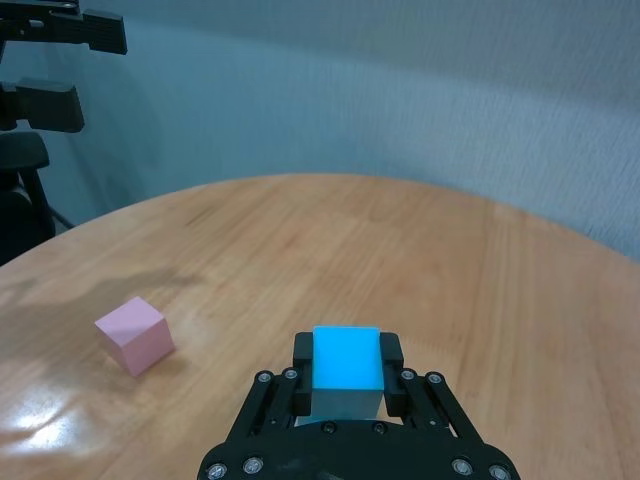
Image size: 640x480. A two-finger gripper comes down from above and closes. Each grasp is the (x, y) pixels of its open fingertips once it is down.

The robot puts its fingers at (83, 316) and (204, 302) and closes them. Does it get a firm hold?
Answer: No

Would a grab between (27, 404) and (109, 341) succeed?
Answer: No

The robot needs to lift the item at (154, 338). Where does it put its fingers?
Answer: [[98, 366], [170, 322]]

